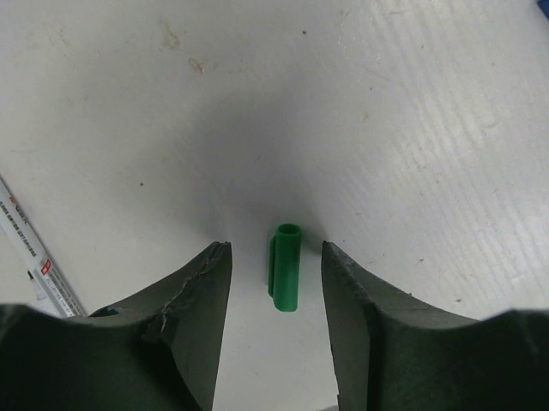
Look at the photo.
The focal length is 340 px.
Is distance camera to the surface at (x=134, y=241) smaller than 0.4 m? yes
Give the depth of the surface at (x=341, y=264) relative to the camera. Roughly 0.113 m.
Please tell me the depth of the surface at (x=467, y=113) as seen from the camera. About 0.119 m from the camera.
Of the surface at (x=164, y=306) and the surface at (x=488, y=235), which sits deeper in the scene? The surface at (x=488, y=235) is further away.
